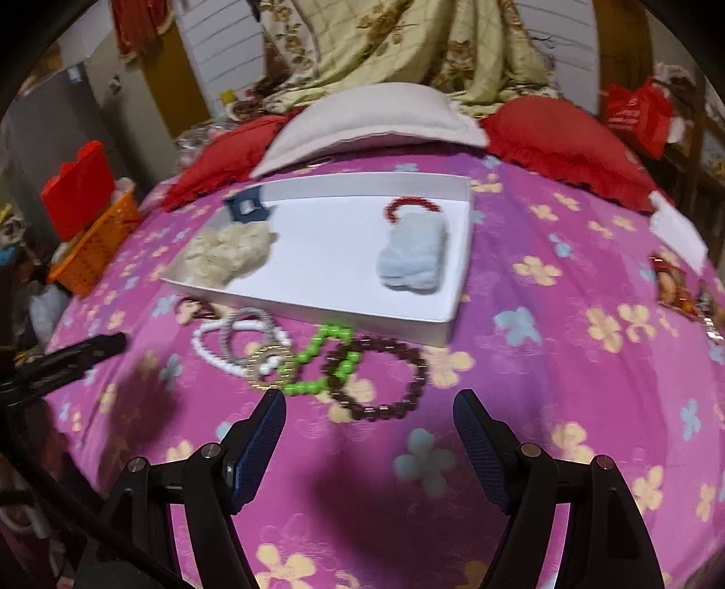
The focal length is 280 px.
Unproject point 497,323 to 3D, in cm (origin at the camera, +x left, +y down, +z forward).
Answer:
(-10.0, 0.1, 19.6)

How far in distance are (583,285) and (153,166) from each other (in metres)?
2.03

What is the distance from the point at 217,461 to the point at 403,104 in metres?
0.51

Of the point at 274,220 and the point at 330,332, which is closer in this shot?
the point at 330,332

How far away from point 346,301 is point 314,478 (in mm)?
144

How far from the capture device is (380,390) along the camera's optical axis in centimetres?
18.6

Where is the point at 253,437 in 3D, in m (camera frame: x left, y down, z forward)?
(0.036, 0.037, 0.079)

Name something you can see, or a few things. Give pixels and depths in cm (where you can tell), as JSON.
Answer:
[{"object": "shallow white tray", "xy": [458, 290], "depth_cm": 18.7}, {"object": "brown bead bracelet", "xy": [385, 381]}, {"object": "pale blue fuzzy clip", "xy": [415, 254], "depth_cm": 20.7}, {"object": "green bead bracelet", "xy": [326, 358]}, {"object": "pale pillow", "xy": [372, 118], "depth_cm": 37.4}]

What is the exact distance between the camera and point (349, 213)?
0.32 m

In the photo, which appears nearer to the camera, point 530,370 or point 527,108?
point 530,370

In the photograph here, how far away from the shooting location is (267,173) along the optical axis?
454 millimetres

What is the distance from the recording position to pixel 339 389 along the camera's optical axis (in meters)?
0.19

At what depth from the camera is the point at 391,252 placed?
0.22 meters

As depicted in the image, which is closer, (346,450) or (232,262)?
(346,450)

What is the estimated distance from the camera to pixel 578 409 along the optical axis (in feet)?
0.47

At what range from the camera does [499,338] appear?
189mm

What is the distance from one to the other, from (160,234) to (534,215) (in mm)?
666

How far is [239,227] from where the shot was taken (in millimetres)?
309
